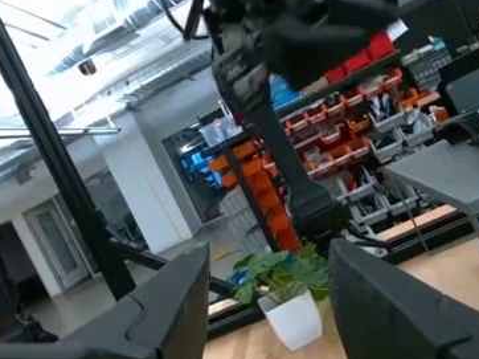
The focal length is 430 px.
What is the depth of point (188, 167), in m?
5.291
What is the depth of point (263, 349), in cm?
63.5
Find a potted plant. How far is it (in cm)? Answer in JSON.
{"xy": [289, 274], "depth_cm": 57.8}
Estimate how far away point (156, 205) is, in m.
5.322
